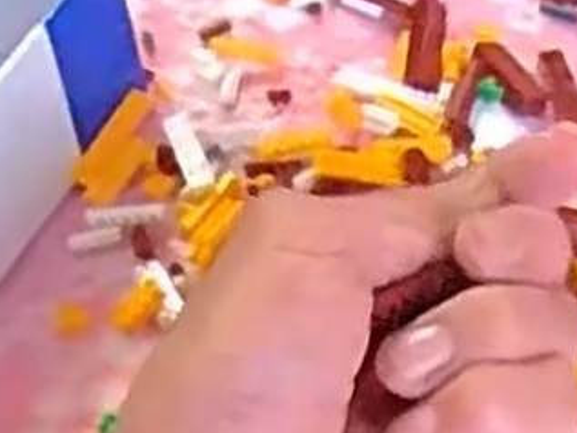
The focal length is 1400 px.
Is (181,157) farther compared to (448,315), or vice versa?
(181,157)

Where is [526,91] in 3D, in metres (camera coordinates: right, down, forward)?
(0.077, -0.040, 0.447)

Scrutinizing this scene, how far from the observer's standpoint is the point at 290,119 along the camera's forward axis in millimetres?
456

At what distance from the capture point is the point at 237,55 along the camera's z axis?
48.8 centimetres

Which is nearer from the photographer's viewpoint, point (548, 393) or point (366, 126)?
point (548, 393)

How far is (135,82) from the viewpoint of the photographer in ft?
1.53

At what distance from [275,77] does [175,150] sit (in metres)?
0.05

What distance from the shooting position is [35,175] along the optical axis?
426mm

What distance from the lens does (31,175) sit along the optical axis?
1.390 feet

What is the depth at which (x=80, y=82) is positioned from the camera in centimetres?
44.0

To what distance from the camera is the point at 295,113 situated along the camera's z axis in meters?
0.46

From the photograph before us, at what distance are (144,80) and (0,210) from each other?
0.09 m

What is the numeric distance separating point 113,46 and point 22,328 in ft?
0.33

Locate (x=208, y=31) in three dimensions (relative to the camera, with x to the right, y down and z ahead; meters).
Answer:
(-0.028, -0.065, 0.499)

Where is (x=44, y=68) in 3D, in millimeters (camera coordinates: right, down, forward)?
(-71, -43, 416)

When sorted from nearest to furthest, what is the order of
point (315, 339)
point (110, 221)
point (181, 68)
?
point (315, 339) → point (110, 221) → point (181, 68)

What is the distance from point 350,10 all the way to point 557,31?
0.243 ft

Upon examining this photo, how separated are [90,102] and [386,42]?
103 mm

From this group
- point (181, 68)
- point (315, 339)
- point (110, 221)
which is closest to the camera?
point (315, 339)

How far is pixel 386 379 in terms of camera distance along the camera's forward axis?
29.0cm

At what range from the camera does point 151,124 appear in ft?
1.50
